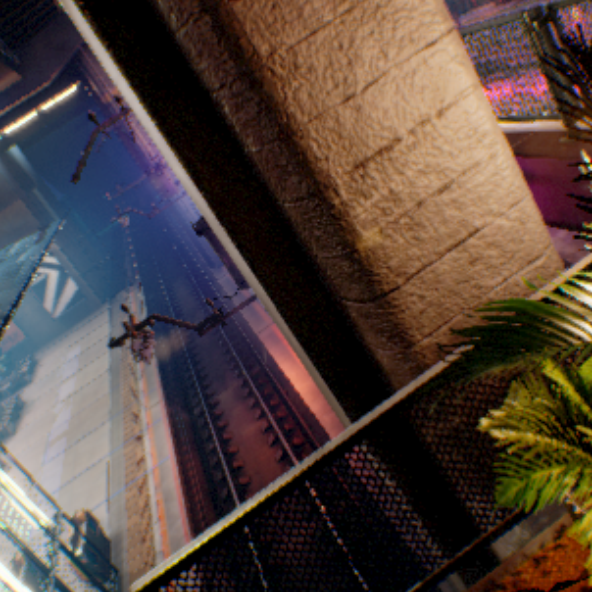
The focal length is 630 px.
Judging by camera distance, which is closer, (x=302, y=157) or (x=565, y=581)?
(x=565, y=581)

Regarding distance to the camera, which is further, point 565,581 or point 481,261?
point 481,261

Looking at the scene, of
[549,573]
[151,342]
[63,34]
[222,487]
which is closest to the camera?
[549,573]

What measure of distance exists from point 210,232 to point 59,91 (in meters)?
25.3

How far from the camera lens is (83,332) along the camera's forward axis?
4109 cm

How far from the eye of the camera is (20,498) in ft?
46.6

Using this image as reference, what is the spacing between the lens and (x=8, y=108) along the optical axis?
30.9m

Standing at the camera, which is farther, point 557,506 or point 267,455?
point 267,455

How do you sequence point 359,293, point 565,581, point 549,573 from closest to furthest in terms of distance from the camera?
point 565,581 → point 549,573 → point 359,293

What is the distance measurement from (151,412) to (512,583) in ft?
72.8

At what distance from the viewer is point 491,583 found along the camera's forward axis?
3653mm

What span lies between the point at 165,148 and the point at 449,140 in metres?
2.04

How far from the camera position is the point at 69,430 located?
27.5 m

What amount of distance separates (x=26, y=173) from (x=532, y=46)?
50.3 meters

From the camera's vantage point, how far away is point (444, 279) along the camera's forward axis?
409 centimetres

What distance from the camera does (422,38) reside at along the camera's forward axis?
144 inches

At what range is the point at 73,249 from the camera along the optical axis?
155 ft

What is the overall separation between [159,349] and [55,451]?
7.54 m

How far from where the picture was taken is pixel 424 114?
12.4 feet

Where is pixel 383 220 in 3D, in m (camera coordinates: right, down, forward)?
(0.53, -0.47, 3.88)

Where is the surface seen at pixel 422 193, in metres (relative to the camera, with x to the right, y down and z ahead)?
(0.78, -0.65, 3.90)

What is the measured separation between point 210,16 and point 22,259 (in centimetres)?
4305

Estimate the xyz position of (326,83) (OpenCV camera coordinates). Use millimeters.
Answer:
(169, -1224, 3574)
